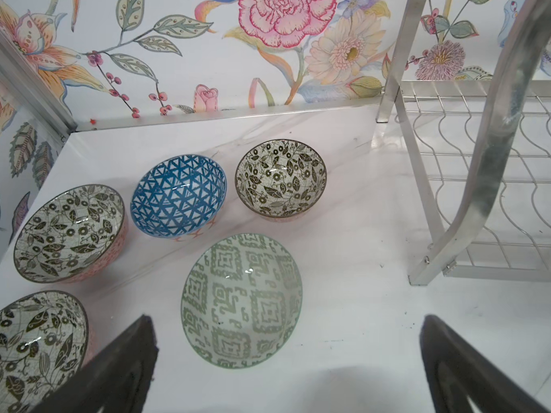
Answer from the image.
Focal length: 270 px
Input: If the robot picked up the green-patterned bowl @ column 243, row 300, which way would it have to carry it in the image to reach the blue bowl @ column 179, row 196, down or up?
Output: up
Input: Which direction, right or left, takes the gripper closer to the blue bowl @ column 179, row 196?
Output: left
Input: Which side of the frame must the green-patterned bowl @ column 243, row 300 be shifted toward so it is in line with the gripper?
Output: right
